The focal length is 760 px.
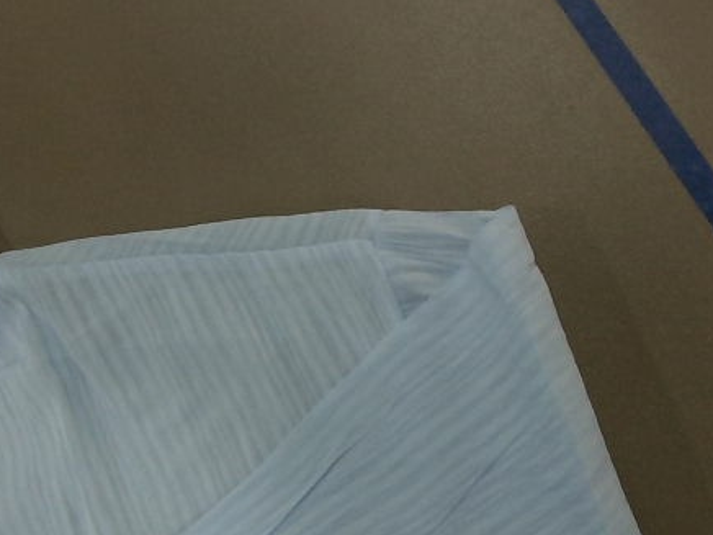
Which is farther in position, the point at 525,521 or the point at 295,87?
the point at 295,87

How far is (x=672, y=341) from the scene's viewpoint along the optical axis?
223mm

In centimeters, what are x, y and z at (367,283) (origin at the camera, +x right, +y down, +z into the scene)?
(0.4, 0.5, 25.2)

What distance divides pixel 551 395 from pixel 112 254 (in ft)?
0.55

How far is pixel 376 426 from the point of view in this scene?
24.4 cm

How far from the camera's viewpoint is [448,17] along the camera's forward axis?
0.853 ft

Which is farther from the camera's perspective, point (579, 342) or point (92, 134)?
point (92, 134)

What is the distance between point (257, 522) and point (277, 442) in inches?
1.03

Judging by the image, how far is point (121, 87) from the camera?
0.968 feet

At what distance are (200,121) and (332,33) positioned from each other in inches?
2.32

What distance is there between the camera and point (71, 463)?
0.908ft

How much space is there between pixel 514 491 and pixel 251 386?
9.4cm

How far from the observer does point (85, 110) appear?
29.8cm

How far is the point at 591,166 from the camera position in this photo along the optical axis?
238mm

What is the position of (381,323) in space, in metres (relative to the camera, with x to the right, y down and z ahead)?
(0.008, 0.018, 0.249)

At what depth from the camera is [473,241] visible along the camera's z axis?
0.23 metres

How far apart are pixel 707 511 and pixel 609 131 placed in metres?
0.12

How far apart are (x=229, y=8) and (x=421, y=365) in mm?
153

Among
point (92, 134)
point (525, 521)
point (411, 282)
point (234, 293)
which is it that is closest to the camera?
point (525, 521)

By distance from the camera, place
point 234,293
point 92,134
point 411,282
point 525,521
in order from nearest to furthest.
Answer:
point 525,521
point 411,282
point 234,293
point 92,134

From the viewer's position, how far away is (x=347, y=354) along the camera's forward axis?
25.2cm

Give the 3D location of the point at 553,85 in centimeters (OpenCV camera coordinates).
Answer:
(6.5, -6.0, 24.6)

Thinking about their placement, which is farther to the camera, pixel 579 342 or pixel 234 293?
pixel 234 293
